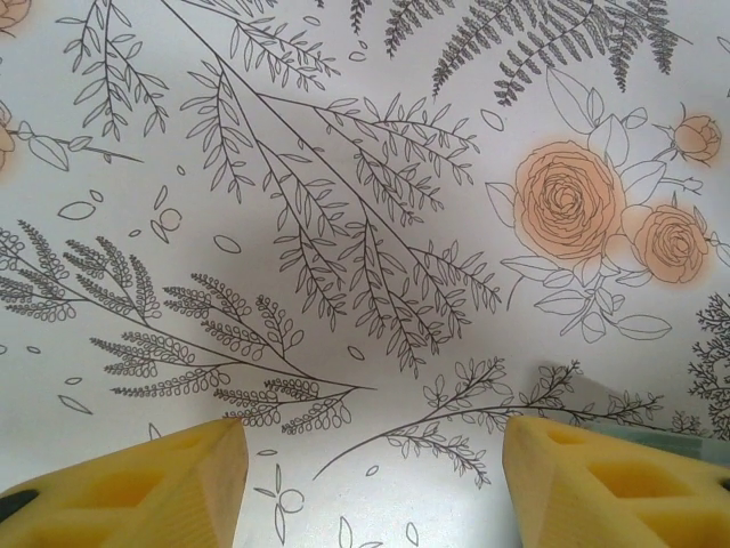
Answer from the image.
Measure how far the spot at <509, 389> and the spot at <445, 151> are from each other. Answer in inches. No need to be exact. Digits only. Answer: 3
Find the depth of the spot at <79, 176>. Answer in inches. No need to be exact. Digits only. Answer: 5
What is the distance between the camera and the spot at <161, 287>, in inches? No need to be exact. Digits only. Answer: 5
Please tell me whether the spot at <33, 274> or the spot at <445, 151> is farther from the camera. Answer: spot at <445, 151>
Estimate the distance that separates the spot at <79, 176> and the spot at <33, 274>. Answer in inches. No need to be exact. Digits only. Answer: 1
